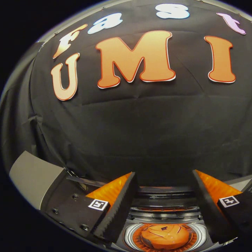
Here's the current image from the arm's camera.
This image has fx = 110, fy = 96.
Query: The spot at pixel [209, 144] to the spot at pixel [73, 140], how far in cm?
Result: 91.3 cm.
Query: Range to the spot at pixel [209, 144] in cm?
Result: 50.3 cm.
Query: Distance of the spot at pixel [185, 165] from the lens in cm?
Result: 60.0 cm.
